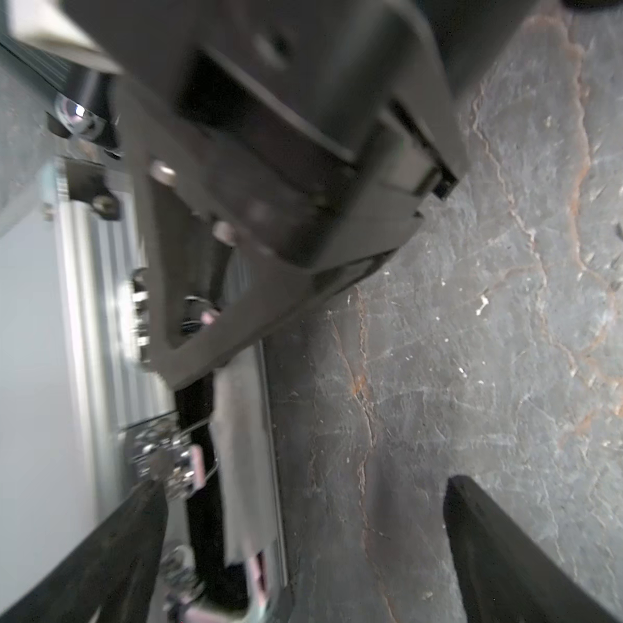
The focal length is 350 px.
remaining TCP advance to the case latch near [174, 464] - 26 mm.
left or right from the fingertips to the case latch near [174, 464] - Left.
